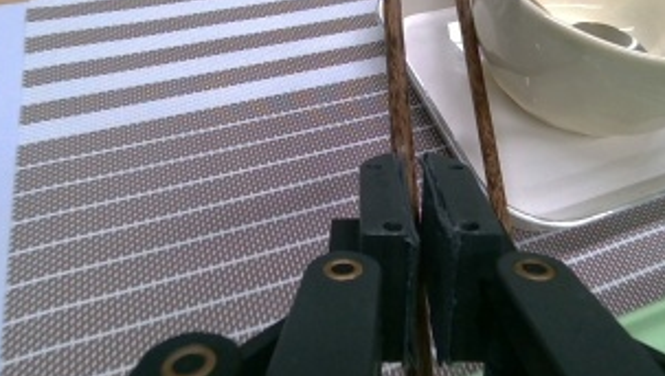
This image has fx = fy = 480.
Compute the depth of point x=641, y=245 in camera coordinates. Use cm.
17.8 centimetres.
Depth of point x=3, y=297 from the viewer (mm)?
168 millimetres.
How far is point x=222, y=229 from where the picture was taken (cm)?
18.1 centimetres.
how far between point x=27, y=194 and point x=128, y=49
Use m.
0.085 metres.
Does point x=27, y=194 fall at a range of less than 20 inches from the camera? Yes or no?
Yes.
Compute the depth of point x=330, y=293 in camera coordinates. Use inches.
2.6 inches.
